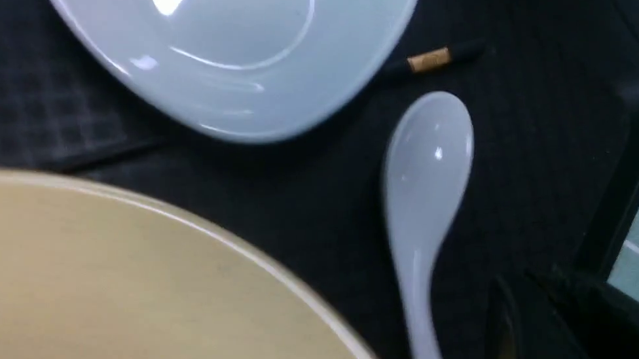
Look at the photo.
### Along the viewing direction, how far away is pixel 564,232 in inches? Roughly is fine.
Roughly 11 in.

### Report the depth value at pixel 216,77. [inches] Roughly is fine.
Estimated at 9 in.

### is the camera less than 3.8 in away from pixel 62,38
No.

### camera to pixel 117,104 distance pls
[inches] Roughly is fine.
Pixel 117,104 sits about 9 in away.

### What's the distance from my viewpoint to pixel 195,185 in inches? Roughly is fine.
Roughly 9 in from the viewpoint.

### Give the depth of pixel 550,153 relative to the camera. [inches] Roughly is fine.
11 in from the camera.

